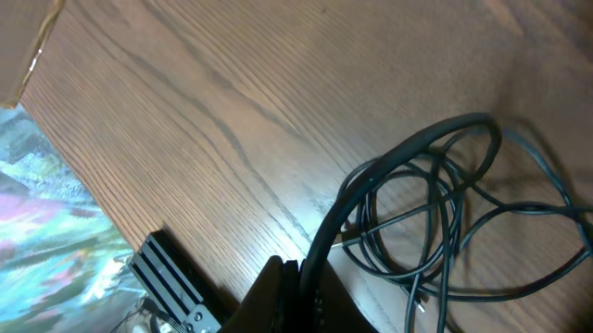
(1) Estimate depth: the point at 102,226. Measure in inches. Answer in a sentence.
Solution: From the viewpoint of this photo, the point at 102,226 is 36.3 inches away.
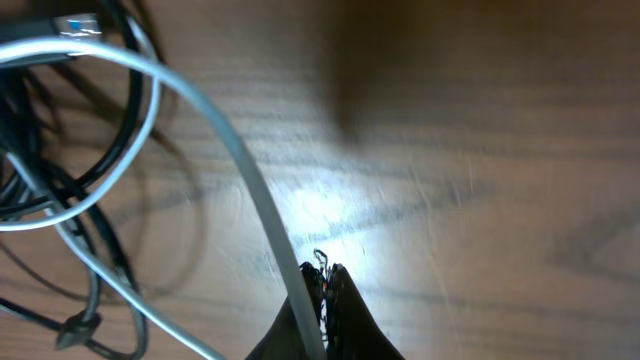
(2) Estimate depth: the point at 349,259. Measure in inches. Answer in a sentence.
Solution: From the viewpoint of this photo, the point at 349,259 is 6.1 inches away.
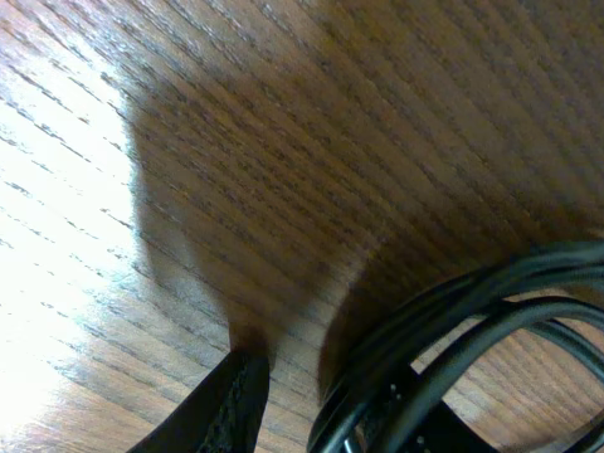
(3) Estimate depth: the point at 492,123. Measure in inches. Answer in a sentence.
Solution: From the viewpoint of this photo, the point at 492,123 is 2.8 inches away.
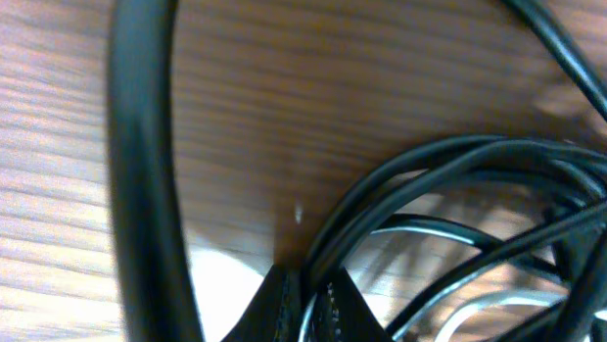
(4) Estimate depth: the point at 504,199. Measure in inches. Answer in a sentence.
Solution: From the viewpoint of this photo, the point at 504,199 is 3.3 inches away.
